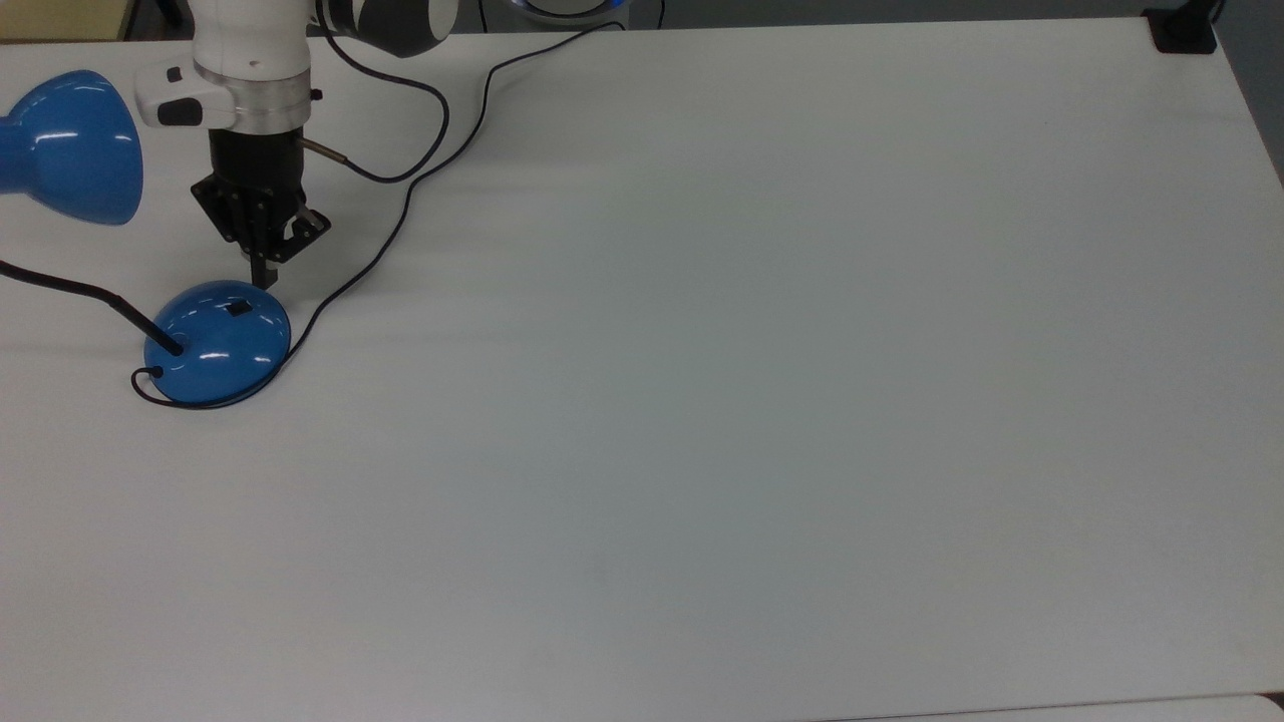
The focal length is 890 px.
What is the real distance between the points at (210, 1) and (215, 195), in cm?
20.8
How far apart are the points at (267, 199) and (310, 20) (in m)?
0.15
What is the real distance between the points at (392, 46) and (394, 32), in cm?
2.2
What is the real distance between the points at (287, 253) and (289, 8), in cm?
22.9
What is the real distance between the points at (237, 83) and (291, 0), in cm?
7.6
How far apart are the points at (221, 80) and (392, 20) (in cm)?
13.8
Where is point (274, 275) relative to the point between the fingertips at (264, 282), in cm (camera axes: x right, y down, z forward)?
1.5, -0.5, -1.3
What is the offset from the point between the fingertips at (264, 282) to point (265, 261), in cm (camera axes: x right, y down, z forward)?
1.6, -1.6, -3.5
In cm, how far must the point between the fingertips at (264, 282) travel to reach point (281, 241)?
5.4
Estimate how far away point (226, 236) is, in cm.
81.8
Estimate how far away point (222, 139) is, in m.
0.72
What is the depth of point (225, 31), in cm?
65.5
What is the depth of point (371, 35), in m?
0.73
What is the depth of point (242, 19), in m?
0.65
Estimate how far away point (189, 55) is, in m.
0.71
